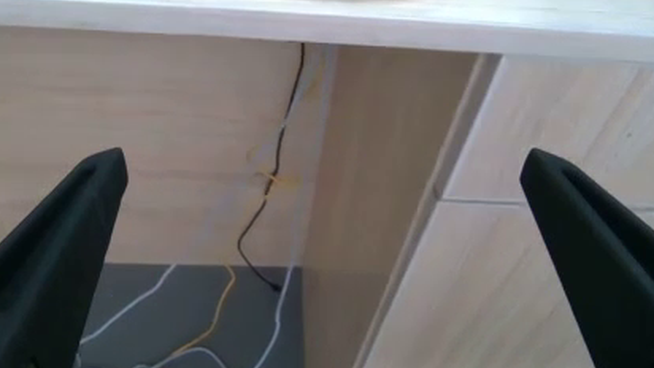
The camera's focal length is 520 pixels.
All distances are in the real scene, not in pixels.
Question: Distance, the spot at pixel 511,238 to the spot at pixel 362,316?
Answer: 0.221 meters

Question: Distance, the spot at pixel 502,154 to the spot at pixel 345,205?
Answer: 0.379 meters

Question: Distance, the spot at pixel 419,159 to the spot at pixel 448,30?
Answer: 0.145 meters

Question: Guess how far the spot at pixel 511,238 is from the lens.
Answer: 0.461 meters

